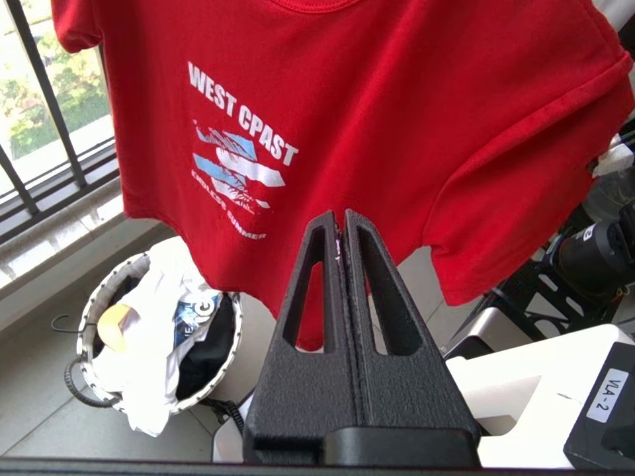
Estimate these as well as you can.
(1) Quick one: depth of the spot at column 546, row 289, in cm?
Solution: Close to 62.4 cm.
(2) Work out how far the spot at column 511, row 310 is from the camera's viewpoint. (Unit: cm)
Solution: 59.3 cm.
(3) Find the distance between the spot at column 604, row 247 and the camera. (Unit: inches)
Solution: Maybe 22.0 in.
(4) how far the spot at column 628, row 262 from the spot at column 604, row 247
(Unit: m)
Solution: Straight line: 0.032 m.
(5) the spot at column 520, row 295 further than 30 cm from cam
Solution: Yes
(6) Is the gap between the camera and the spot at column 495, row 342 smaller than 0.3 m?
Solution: No
